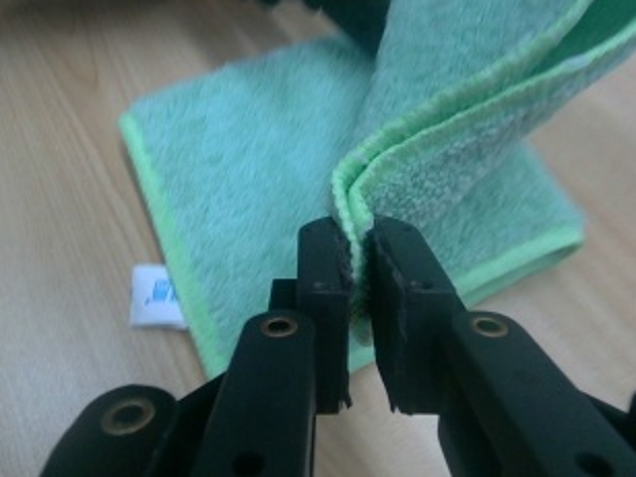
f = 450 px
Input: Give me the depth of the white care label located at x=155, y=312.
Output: The camera is 15 centimeters from the white care label located at x=155, y=312.
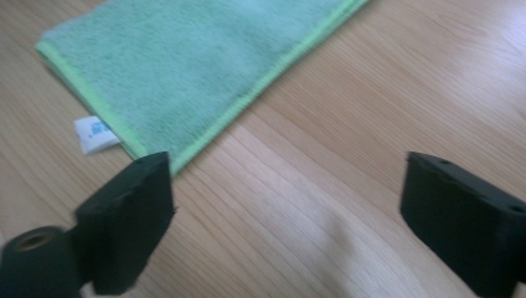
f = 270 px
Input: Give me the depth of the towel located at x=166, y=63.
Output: The camera is 17 centimeters from the towel located at x=166, y=63.
